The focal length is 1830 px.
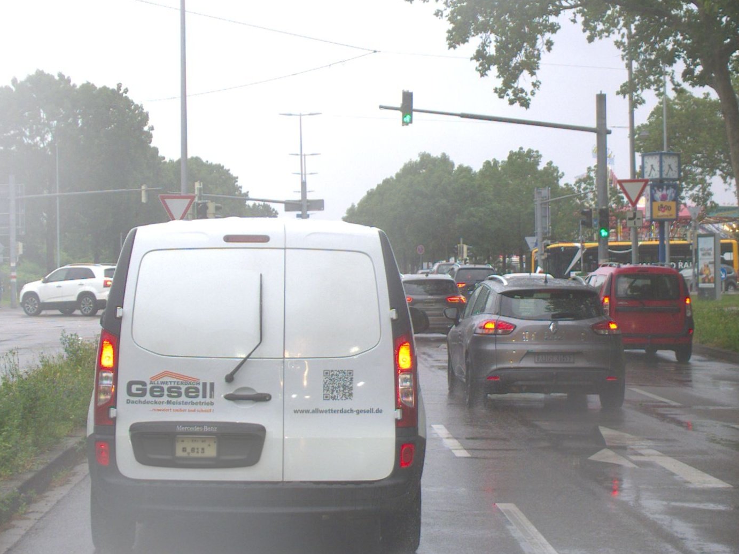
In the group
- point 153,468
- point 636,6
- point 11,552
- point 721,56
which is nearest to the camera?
point 153,468

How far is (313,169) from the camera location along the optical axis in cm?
886

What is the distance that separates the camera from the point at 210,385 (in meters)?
8.83

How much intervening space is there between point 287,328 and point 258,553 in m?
1.08

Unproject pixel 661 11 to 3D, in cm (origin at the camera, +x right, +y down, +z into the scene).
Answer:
(640, -578, 4038)

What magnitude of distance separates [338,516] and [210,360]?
38.2 inches

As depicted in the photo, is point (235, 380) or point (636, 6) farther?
point (636, 6)

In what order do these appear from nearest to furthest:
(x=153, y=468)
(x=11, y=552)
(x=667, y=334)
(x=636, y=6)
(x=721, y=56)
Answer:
(x=153, y=468), (x=11, y=552), (x=667, y=334), (x=721, y=56), (x=636, y=6)

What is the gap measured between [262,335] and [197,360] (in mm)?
334

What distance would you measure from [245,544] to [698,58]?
110 ft

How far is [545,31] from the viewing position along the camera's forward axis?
42121 mm

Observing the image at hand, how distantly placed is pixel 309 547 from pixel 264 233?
153 centimetres

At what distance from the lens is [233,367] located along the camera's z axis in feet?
29.0

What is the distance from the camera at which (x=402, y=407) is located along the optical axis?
8916mm

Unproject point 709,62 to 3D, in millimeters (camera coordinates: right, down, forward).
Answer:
(6895, -4327, 37394)

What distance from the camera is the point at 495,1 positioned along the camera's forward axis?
38.3 meters

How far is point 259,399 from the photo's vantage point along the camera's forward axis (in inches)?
348

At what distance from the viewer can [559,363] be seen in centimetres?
1929

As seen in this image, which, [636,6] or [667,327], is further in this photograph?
[636,6]

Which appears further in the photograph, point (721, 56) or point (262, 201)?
point (721, 56)

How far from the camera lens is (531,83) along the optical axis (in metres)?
41.5

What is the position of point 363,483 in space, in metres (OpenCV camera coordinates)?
(-0.03, 1.00, 8.86)

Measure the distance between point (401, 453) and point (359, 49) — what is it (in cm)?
196
